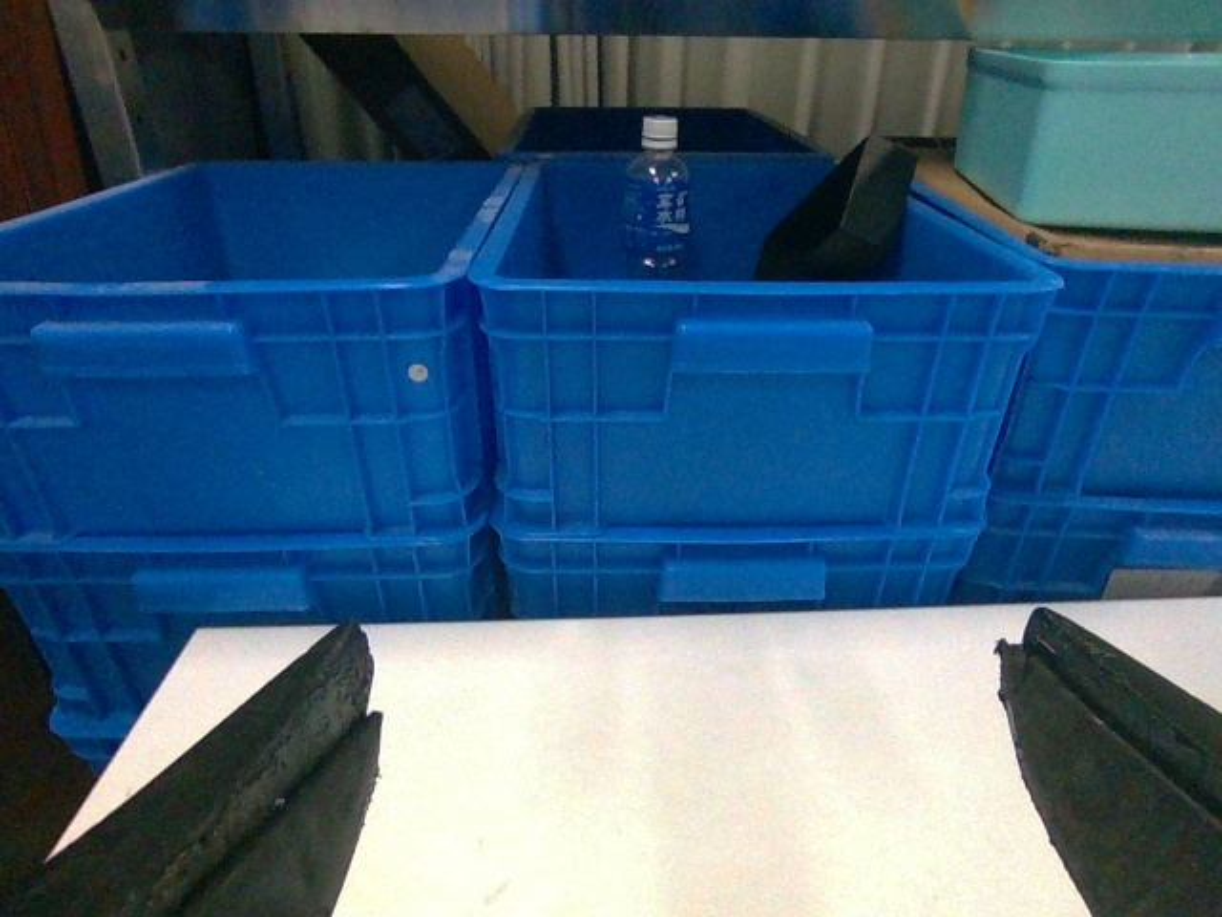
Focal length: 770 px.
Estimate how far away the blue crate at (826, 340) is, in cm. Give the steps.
Real span ≈ 29.5 cm
Edges: (492, 345), (1034, 338)
Apparent span = √((1034 - 492)² + (345 - 338)²) = 542 px
Distance = focal length · real span / apparent span = 770 · 29.5 / 542 = 41.9 cm
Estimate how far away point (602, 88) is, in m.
1.839
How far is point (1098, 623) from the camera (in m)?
0.480
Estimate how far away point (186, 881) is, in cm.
6.6
